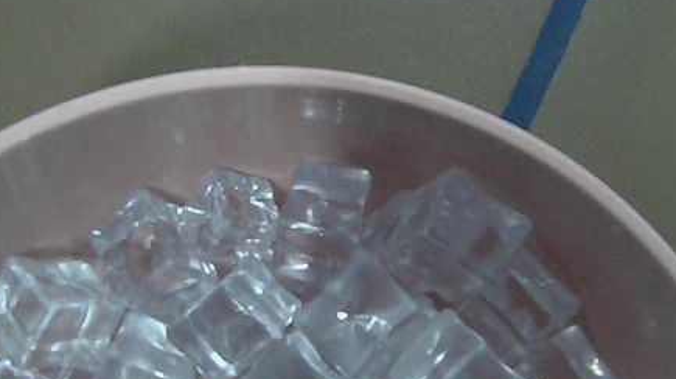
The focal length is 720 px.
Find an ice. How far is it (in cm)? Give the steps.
Pixel: (229, 328)
Opposite edges: (193, 361), (278, 284)
Span in pixels = √((278 − 193)² + (361 − 284)²) = 115 px
Physical span ≈ 2.8 cm
Depth = focal length × physical span ÷ span in pixels = 720 × 2.8 ÷ 115 = 17.5 cm
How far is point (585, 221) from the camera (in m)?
0.144
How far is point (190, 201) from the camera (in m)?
0.182
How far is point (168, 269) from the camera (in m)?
0.182
